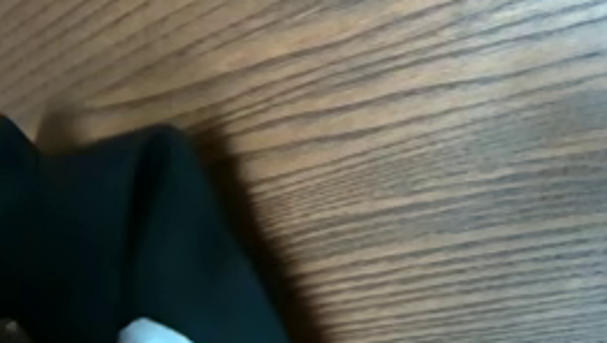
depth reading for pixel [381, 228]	27 cm
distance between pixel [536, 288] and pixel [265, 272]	10 cm
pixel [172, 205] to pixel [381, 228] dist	8 cm
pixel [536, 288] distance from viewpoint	24 cm
